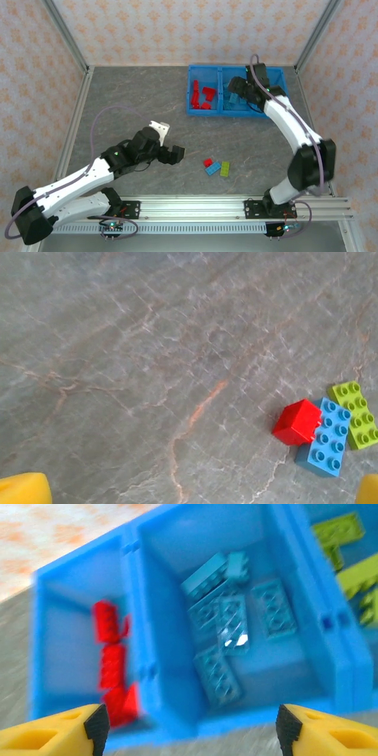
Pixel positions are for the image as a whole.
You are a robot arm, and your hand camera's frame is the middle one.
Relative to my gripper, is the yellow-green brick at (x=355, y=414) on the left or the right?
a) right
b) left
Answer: a
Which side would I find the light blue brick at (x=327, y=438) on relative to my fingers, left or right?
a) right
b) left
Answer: a
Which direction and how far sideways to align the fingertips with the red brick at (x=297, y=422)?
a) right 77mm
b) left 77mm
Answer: a
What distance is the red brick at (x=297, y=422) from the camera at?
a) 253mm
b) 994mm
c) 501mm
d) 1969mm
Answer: a
